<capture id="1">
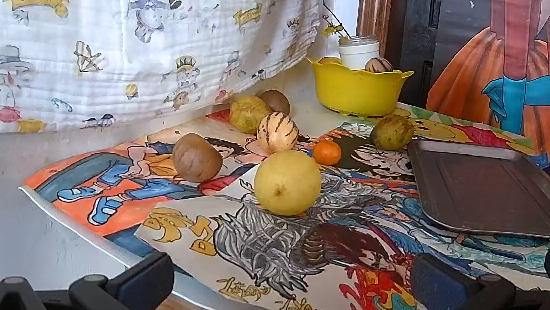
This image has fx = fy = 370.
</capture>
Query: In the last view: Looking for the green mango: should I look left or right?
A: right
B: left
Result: A
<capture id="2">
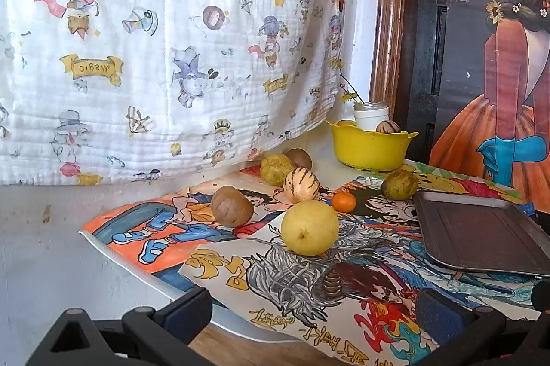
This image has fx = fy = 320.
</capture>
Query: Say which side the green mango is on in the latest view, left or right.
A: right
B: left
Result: A
